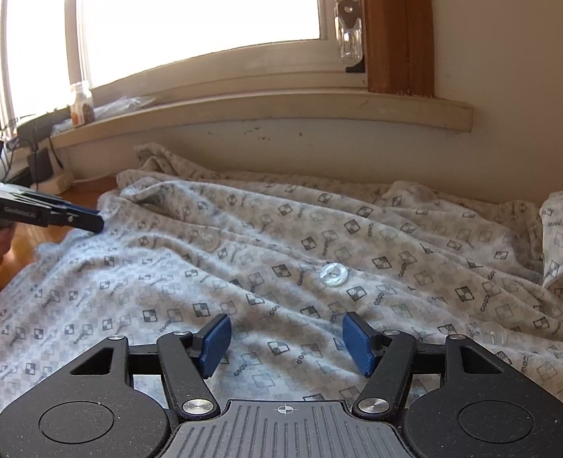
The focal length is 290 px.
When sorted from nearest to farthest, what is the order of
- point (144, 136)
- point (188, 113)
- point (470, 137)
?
point (470, 137) < point (188, 113) < point (144, 136)

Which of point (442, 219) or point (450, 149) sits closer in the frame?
point (442, 219)

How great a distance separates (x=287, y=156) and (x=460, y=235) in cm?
24.1

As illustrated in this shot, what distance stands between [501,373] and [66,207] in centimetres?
31.4

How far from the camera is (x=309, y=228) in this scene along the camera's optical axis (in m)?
0.23

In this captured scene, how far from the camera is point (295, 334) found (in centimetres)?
15.4

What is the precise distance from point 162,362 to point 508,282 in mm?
204

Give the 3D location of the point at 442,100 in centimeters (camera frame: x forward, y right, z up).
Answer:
(27.4, 17.4, 14.5)

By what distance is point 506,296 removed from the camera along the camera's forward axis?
0.15 metres

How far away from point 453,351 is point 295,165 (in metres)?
0.34

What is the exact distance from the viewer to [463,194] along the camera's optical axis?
1.027 feet

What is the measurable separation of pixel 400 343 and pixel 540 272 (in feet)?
0.59

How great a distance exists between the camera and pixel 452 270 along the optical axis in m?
0.17

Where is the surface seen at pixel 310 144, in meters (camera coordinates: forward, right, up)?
(0.368, 0.036, 0.107)

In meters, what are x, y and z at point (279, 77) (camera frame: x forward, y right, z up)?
(0.432, -0.003, 0.239)

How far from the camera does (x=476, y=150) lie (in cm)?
28.7

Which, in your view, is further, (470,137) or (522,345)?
(470,137)

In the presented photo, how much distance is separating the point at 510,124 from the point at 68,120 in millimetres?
763

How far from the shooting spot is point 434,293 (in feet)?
0.55

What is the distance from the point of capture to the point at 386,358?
7.6cm

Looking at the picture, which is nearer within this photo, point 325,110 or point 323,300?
point 323,300

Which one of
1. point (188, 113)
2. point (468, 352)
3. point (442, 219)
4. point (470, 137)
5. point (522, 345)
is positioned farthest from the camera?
point (188, 113)

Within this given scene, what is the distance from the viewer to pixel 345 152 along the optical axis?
0.35m
